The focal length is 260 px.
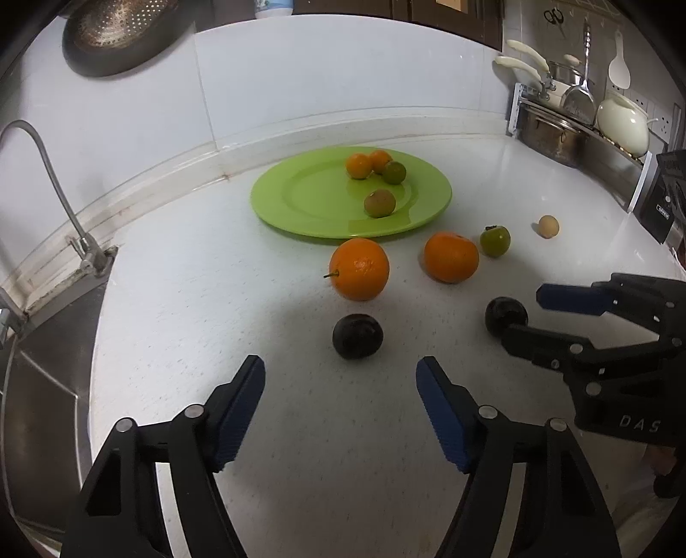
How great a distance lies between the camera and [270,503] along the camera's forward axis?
97mm

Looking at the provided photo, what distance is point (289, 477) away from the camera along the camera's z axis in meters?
0.107

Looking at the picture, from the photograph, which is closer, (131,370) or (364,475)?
(364,475)

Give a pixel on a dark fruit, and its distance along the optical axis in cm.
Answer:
(357, 336), 13.8 cm

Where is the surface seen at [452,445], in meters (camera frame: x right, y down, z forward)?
(0.035, 0.048, 0.066)

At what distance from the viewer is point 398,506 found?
9.4 cm

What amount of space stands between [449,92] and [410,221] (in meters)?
0.445

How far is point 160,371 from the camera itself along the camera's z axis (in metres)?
0.148

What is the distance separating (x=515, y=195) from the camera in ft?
0.926

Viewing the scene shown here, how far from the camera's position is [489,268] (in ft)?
0.638

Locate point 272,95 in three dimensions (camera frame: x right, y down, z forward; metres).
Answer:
(-0.099, -0.291, 0.303)

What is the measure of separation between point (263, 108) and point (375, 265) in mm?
329

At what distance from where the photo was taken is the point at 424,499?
0.095 meters

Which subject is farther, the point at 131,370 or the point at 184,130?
the point at 184,130

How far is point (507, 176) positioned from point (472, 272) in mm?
288

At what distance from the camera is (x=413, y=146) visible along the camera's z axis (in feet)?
1.301

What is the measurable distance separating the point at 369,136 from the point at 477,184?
215 millimetres
